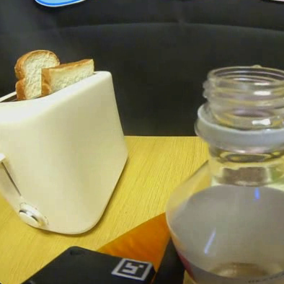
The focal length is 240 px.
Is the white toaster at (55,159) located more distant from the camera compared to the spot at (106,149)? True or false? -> false
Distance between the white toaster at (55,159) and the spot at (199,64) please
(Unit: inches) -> It comes to 16.0in.
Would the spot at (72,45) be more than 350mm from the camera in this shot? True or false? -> true
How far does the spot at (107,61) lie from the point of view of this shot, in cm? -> Approximately 52.0cm.
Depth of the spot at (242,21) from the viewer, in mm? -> 418mm or so.
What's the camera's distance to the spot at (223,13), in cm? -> It's roughly 41.9cm from the lens.
